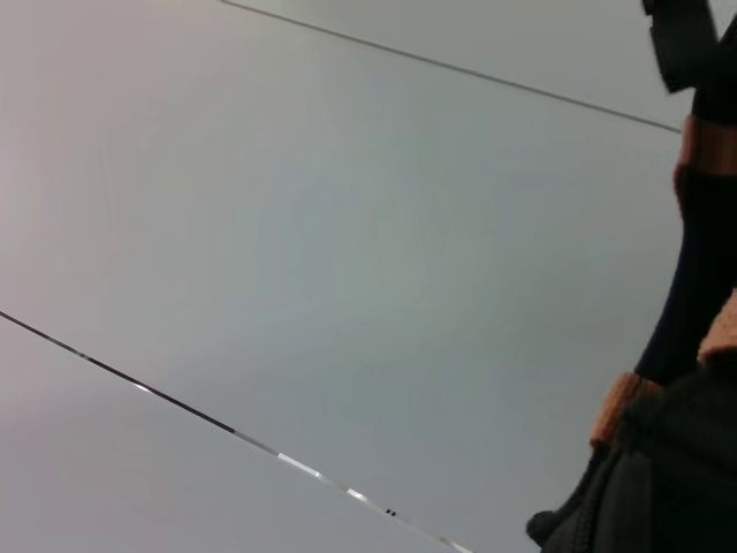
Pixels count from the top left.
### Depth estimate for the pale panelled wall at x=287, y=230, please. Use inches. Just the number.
26.5

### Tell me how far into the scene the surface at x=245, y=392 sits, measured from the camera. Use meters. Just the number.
0.619

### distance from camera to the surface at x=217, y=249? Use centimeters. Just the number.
67.8

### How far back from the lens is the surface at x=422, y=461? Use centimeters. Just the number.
57.0

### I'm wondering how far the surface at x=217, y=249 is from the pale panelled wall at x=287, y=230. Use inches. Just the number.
2.8

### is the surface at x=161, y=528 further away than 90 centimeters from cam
No

